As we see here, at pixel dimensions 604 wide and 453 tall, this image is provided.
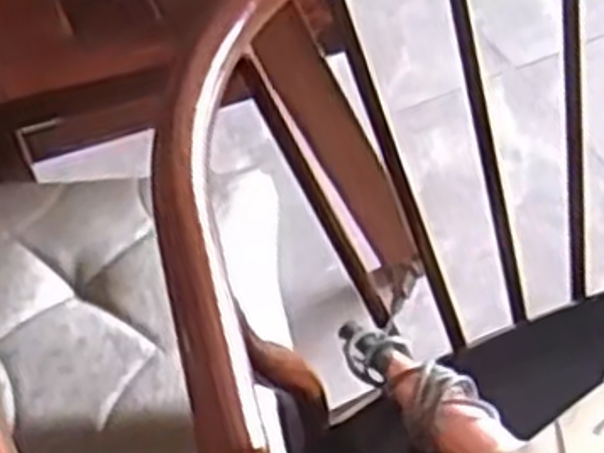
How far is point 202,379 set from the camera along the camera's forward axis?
526mm

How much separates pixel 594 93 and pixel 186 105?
4.039 ft

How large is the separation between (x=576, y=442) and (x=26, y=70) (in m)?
0.722

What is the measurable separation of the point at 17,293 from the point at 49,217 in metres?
0.104

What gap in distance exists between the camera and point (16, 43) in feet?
3.853

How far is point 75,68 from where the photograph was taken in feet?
3.816

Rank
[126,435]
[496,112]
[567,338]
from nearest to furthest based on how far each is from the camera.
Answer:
1. [567,338]
2. [126,435]
3. [496,112]

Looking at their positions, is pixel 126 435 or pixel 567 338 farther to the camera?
pixel 126 435

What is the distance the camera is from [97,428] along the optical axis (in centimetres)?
93.3

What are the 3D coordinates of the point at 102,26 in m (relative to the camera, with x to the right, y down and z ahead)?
(-0.197, -0.203, 1.202)

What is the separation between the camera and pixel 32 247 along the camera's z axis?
3.603 feet

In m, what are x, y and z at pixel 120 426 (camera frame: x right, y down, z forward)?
(-0.147, 0.168, 0.933)

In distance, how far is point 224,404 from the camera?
1.694 feet

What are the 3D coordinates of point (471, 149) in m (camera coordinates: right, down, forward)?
(0.259, -0.120, 1.659)

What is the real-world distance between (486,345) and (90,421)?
1.098ft

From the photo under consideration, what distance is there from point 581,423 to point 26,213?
65.9 cm

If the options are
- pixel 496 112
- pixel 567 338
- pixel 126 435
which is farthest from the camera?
pixel 496 112

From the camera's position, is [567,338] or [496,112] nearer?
[567,338]

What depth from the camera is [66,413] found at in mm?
949

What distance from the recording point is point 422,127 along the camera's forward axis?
5.508ft

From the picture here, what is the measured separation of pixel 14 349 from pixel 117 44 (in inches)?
13.70

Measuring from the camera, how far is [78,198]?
1.142 meters
